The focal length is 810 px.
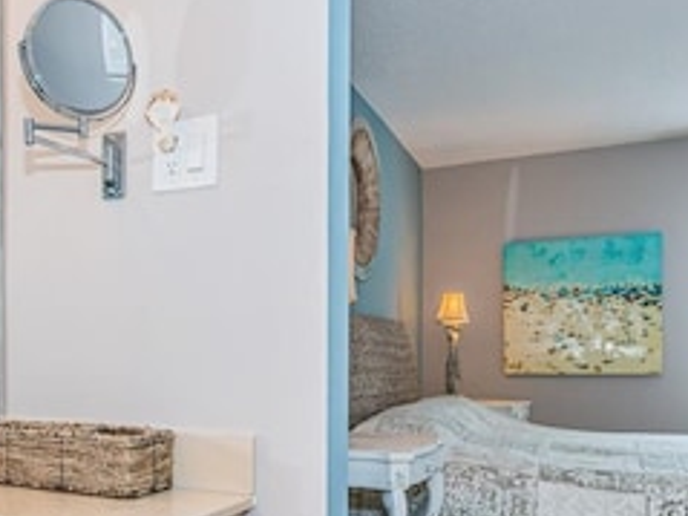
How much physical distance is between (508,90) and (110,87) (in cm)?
329

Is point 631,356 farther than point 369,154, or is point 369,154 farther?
point 631,356

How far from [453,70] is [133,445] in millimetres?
3256

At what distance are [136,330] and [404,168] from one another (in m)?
4.05

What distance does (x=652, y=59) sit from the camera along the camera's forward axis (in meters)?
4.27

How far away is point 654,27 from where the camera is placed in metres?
3.92

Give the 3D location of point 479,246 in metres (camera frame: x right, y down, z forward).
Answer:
(0.83, -0.05, 5.81)

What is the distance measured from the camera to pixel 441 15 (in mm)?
3608

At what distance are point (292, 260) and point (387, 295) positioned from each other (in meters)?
3.46

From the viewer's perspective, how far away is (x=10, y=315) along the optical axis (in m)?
1.59

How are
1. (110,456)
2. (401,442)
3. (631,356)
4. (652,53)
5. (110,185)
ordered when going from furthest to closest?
1. (631,356)
2. (652,53)
3. (401,442)
4. (110,185)
5. (110,456)

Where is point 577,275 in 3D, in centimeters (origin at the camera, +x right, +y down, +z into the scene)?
(137, 15, 560)

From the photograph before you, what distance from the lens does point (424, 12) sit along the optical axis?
11.7 ft

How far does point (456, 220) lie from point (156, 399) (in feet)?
15.0

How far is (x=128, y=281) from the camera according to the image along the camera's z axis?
4.93 feet

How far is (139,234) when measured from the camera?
1.50m

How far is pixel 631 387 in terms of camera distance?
5.50m

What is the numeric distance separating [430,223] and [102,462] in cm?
477

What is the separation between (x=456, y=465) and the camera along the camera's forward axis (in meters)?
2.99

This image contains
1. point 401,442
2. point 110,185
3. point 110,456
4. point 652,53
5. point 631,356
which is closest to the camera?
point 110,456

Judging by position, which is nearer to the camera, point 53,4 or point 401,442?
point 53,4

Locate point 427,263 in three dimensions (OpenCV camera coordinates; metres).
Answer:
(0.51, 0.06, 5.88)

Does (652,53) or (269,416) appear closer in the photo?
(269,416)
